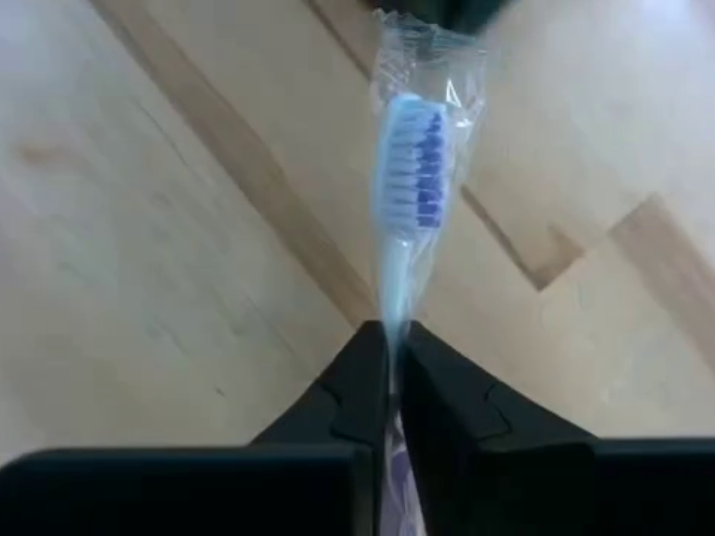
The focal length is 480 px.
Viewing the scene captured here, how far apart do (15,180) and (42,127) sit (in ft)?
0.048

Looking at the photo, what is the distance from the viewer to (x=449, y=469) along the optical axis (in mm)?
69

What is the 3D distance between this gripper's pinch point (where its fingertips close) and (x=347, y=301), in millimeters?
20

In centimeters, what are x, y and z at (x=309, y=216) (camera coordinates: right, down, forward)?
(-1.2, -1.3, 12.2)

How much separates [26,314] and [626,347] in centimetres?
15.2

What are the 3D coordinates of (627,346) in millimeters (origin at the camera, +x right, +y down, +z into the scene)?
(72, 21, 129)

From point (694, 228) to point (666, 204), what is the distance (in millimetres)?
10

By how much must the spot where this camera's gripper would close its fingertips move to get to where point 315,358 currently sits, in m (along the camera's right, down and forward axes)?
(-0.020, 0.005, 0.011)

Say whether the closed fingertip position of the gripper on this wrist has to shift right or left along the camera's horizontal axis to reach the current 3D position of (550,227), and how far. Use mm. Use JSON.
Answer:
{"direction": "right", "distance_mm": 41}

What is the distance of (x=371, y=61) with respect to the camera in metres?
0.126

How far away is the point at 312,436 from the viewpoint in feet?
0.194

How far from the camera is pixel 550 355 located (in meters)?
0.126

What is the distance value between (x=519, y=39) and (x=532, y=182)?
0.129 ft

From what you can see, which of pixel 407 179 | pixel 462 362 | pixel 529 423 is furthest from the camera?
pixel 407 179

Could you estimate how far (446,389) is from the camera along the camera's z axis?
0.072m

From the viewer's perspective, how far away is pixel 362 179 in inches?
4.88

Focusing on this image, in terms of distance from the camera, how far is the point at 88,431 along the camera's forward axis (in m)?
0.115

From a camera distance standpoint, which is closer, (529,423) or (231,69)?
(529,423)

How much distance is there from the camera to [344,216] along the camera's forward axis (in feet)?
0.403

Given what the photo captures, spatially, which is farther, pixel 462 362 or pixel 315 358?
pixel 315 358

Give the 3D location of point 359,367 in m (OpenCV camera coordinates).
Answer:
(0.000, 0.016, 0.080)

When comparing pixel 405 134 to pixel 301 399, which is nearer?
pixel 301 399

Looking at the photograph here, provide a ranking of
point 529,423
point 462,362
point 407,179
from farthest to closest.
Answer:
1. point 407,179
2. point 462,362
3. point 529,423

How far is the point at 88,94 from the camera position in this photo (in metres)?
0.119

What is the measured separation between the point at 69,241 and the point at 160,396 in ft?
0.144

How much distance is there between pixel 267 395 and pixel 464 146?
0.081 m

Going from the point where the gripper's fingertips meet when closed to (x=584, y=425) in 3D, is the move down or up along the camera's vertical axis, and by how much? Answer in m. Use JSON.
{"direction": "down", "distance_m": 0.024}
